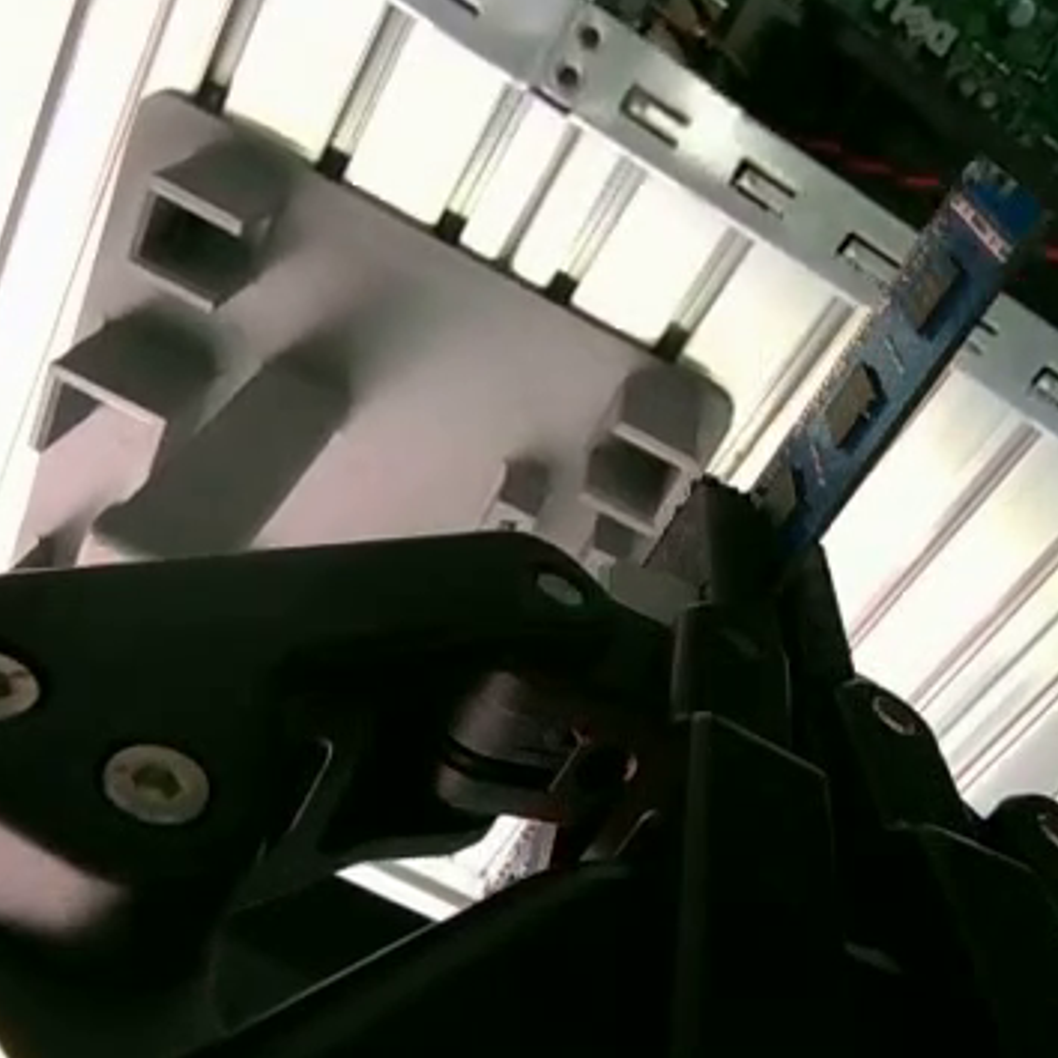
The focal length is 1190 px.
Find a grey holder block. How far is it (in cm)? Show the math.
Location: (216, 201)
Edge pixels: (146, 199), (268, 240)
Span in pixels = √((268 - 146)² + (240 - 199)²) = 129 px
Real span ≈ 3.8 cm
Distance = focal length × real span / span in pixels = 1190 × 3.8 / 129 = 35.1 cm
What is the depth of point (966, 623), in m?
0.443
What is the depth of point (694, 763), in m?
0.097
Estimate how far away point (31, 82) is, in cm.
35.4
